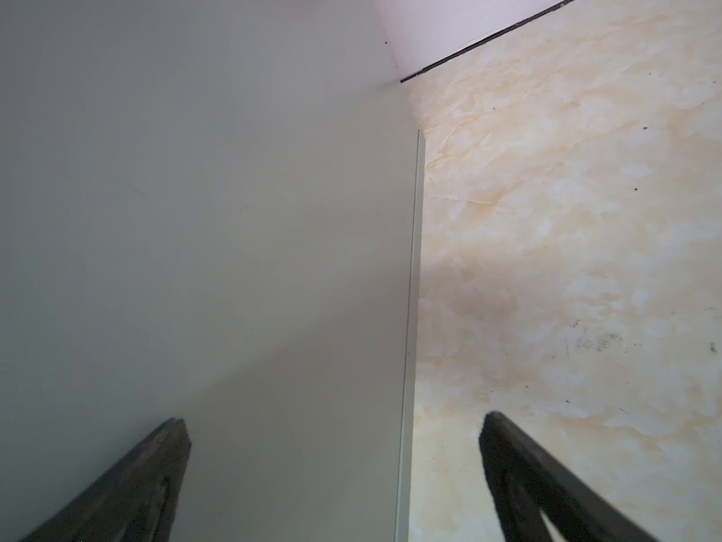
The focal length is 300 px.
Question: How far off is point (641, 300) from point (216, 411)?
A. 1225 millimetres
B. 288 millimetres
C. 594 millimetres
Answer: B

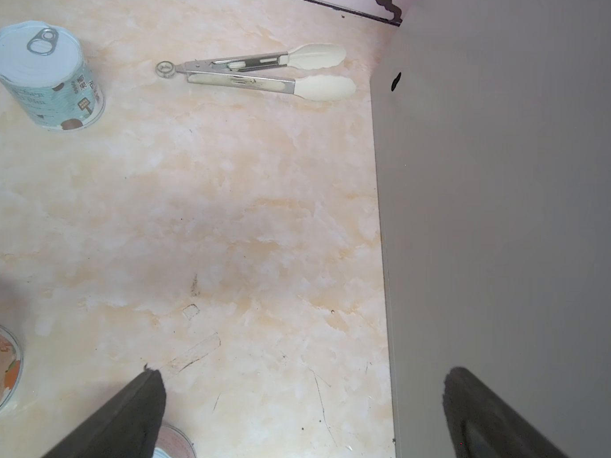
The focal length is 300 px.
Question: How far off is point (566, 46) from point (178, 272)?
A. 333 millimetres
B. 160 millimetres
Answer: A

